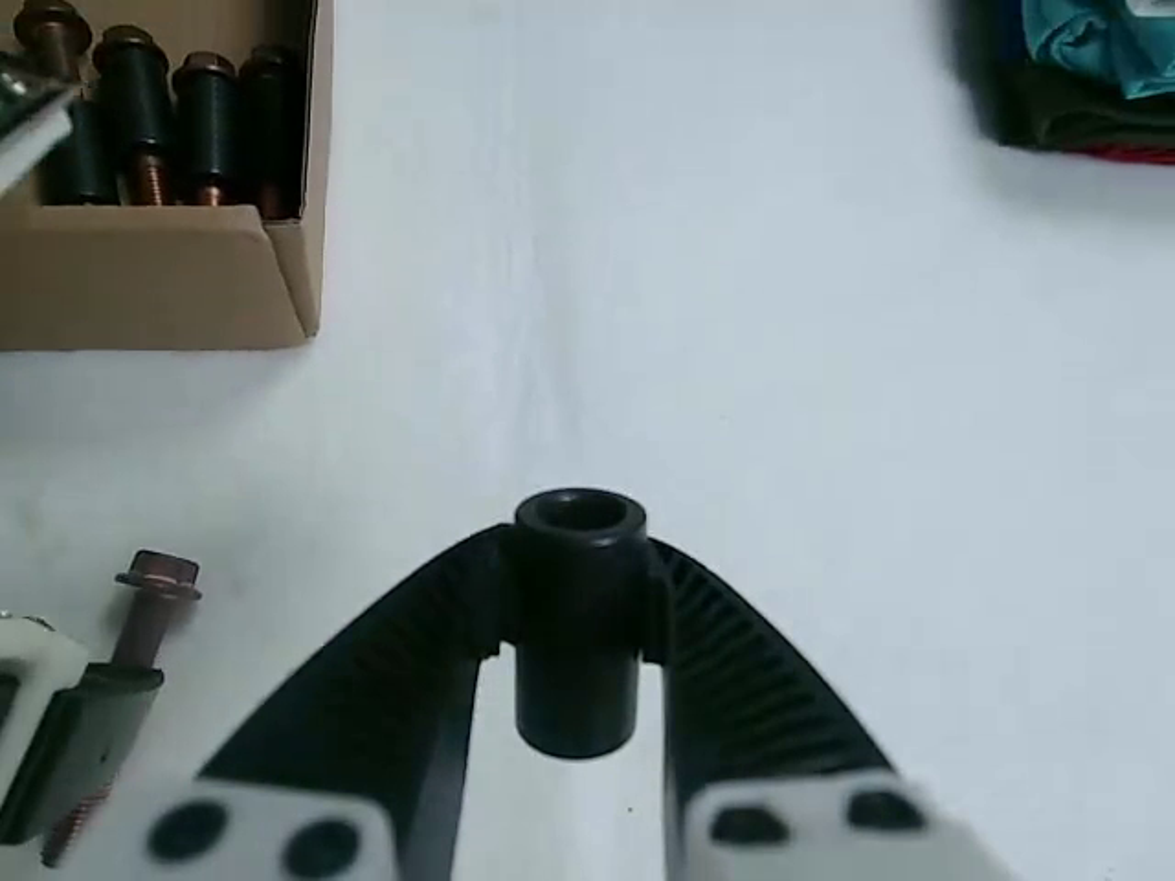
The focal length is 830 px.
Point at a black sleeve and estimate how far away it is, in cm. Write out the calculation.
Position in the image: (581, 643)
Edge pixels: (583, 490), (596, 757)
Span in the image = √((596 − 583)² + (757 − 490)²) = 267 px
Actual span ≈ 4.2 cm
Distance = focal length × actual span ÷ span in the image = 830 × 4.2 ÷ 267 = 13.1 cm
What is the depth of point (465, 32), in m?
0.295
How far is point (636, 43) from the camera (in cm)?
30.6
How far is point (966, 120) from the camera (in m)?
0.321
